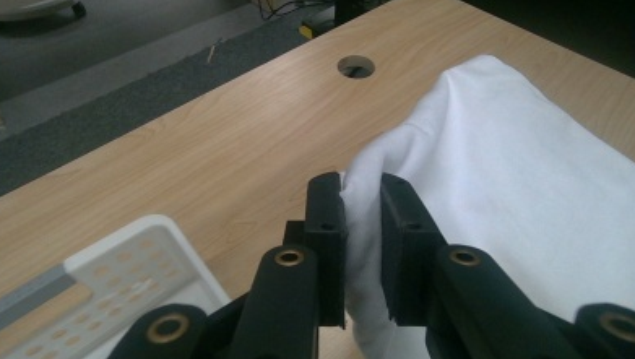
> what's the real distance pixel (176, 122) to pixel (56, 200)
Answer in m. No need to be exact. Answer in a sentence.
The estimated distance from pixel (56, 200) to pixel (176, 122) is 0.14 m.
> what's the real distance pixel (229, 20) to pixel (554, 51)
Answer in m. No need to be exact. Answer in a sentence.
The estimated distance from pixel (554, 51) to pixel (229, 20) is 1.44 m.
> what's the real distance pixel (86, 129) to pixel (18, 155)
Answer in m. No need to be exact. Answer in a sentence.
The estimated distance from pixel (18, 155) to pixel (86, 129) is 0.21 m.
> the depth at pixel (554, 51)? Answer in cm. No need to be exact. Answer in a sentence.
Pixel (554, 51) appears at a camera distance of 48 cm.
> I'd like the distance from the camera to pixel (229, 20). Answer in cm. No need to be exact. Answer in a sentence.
From the lens, pixel (229, 20) is about 160 cm away.
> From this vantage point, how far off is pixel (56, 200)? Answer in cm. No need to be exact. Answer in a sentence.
Along the camera's viewing axis, pixel (56, 200) is 34 cm out.
